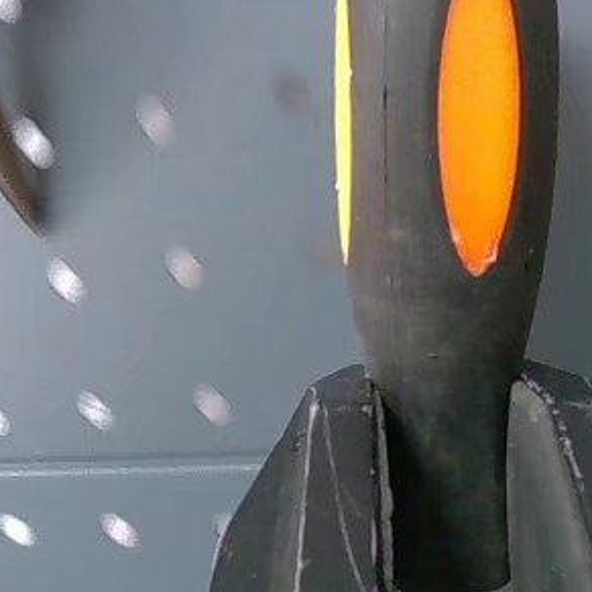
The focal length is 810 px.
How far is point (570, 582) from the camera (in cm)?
6.7
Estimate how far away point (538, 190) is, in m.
0.08
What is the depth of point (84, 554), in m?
0.15
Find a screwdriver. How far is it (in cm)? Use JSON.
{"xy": [438, 173], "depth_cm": 7.8}
